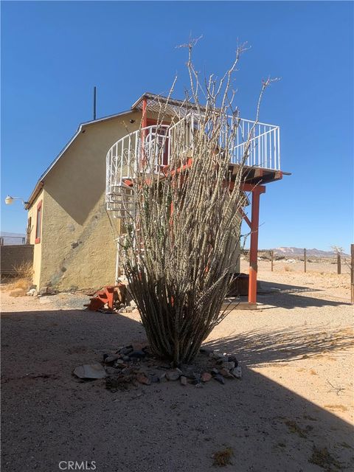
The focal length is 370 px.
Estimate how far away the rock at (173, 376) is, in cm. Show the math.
Endpoints: (165, 375), (180, 375)
Physical size ≈ 14.9 cm
Size in the image = 180 - 165 = 15 px
Depth = focal length · physical size / size in the image = 370 · 14.9 / 15 = 367.5 cm
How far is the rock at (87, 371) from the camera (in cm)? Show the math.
Endpoints: (72, 373), (105, 371)
Physical size ≈ 33.2 cm
Size in the image = √((105 - 72)² + (373 - 371)²) = 33 px
Depth = focal length · physical size / size in the image = 370 · 33.2 / 33 = 372.2 cm
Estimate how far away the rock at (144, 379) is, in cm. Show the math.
Endpoints: (137, 374), (149, 384)
Physical size ≈ 16.0 cm
Size in the image = √((149 - 137)² + (384 - 374)²) = 16 px
Depth = focal length · physical size / size in the image = 370 · 16.0 / 16 = 370.0 cm
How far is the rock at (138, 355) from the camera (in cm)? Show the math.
Endpoints: (130, 353), (145, 355)
Physical size ≈ 18.8 cm
Size in the image = √((145 - 130)² + (355 - 353)²) = 15 px
Depth = focal length · physical size / size in the image = 370 · 18.8 / 15 = 463.7 cm
